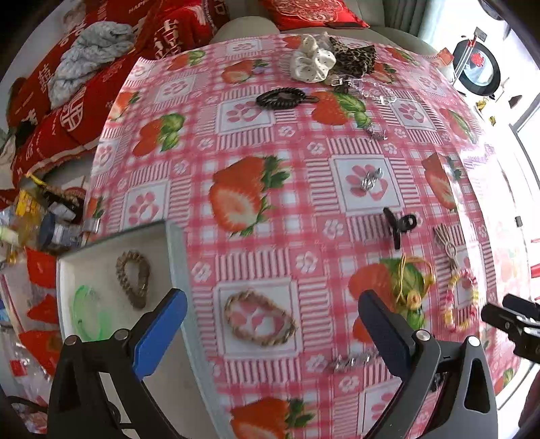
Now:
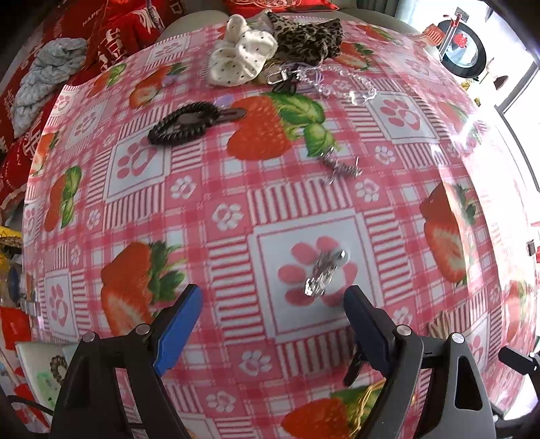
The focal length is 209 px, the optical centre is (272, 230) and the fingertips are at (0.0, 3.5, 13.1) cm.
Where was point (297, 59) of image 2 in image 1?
[347, 72]
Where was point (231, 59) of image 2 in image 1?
[307, 65]
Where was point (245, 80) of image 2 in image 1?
[317, 80]
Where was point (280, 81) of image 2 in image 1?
[338, 85]
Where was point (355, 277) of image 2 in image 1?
[387, 188]
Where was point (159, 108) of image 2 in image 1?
[256, 86]
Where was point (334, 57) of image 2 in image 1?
[370, 73]
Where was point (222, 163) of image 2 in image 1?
[309, 123]
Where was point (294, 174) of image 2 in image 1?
[351, 134]
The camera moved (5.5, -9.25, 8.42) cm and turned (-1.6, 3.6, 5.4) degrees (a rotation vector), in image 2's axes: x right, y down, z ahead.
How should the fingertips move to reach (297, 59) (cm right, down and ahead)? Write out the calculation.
Match in image 1: (347, 72)
Lens distortion: too large to triangulate
Estimated depth ≈ 16.5 cm
Right of the camera ≈ 2.7 cm
Down from the camera ≈ -18.2 cm
Offset = (right, down, depth) − fingertips = (2.7, -18.2, 16.5) − (0.0, 3.5, 13.1) = (2.7, -21.7, 3.4) cm
Between the fingers? no
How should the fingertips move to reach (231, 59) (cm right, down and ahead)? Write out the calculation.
Match in image 1: (307, 65)
Lens distortion: too large to triangulate
Estimated depth ≈ 14.5 cm
Right of the camera ≈ -3.9 cm
Down from the camera ≈ -16.2 cm
Offset = (right, down, depth) − fingertips = (-3.9, -16.2, 14.5) − (0.0, 3.5, 13.1) = (-3.9, -19.7, 1.4) cm
Between the fingers? no
